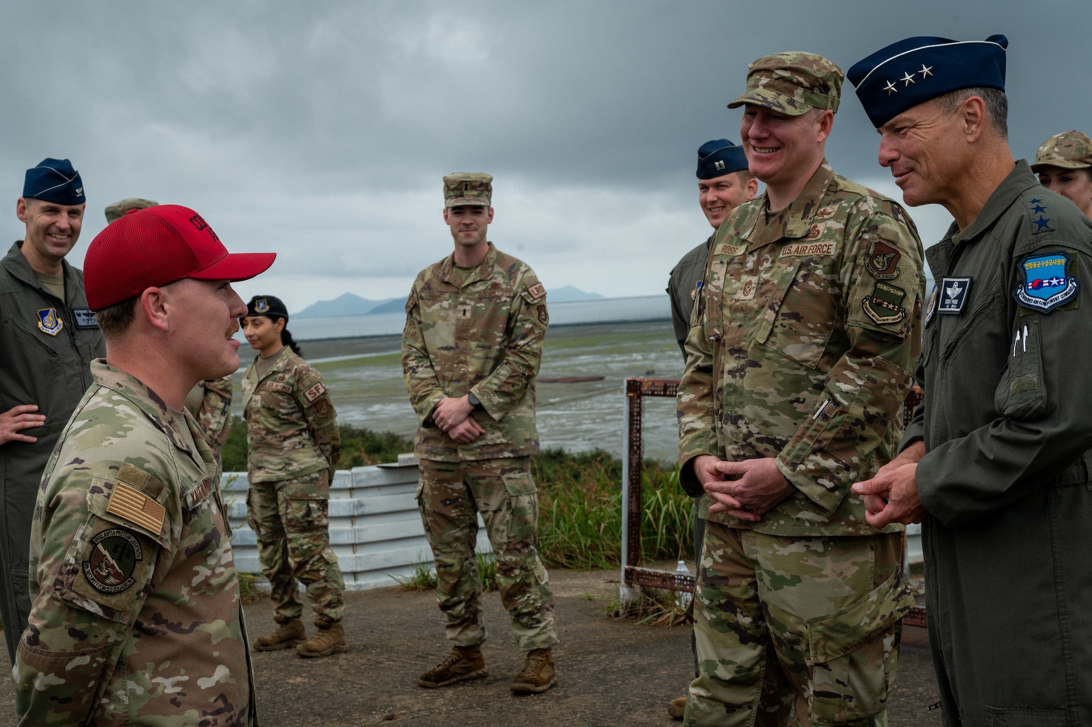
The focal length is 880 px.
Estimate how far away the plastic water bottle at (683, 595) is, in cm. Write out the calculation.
Edges: (680, 559), (685, 608)
Real size ≈ 34.1 cm
Size in pixels = √((685 − 680)² + (608 − 559)²) = 49 px
Distance from the camera = focal length × real size ÷ size in pixels = 880 × 34.1 ÷ 49 = 612.4 cm
